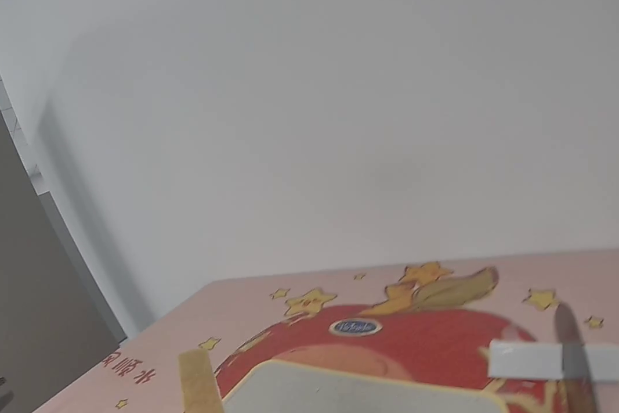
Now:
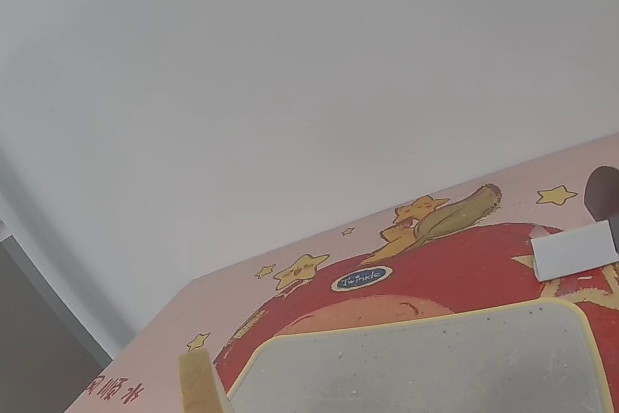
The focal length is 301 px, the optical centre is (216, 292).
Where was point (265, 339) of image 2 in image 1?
[265, 359]
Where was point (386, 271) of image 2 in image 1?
[377, 327]
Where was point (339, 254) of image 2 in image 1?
[345, 297]
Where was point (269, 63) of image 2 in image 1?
[323, 109]
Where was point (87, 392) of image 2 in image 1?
[102, 364]
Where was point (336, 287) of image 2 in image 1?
[333, 328]
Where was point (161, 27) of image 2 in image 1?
[231, 49]
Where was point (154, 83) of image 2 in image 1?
[214, 99]
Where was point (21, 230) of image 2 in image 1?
[61, 193]
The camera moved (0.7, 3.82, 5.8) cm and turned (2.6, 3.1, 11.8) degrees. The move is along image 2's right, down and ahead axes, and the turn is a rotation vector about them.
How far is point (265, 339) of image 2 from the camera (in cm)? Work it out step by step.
In image 1: (265, 359)
Lens distortion: small
Without the rotation = (265, 359) rotated by (-2.6, -3.1, -11.8) degrees = (263, 363)
Parallax in y = 363 − 339 = 24 px
Pixels from centre = 363 − 292 = 71 px
Depth = (focal length × move down − pixels from centre × move ahead) / parallax = (301 × 3.82 − 71 × 5.8) / 24 = (1149.82 − 411.8) / 24 = 738.02 / 24 = 30.8 cm
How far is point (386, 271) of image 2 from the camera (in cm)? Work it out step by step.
In image 1: (377, 327)
Lens distortion: too large to triangulate
Depth by eye ≈ 26.7 cm
